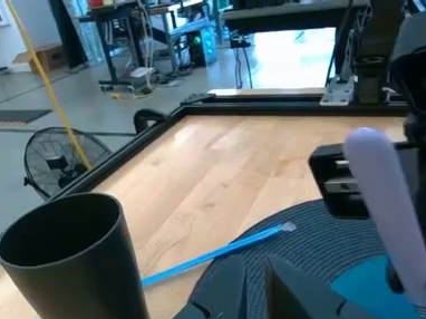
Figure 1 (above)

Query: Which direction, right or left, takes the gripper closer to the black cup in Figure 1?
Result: left
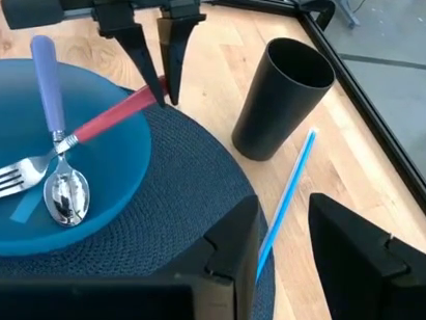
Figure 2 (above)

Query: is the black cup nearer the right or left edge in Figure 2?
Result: right
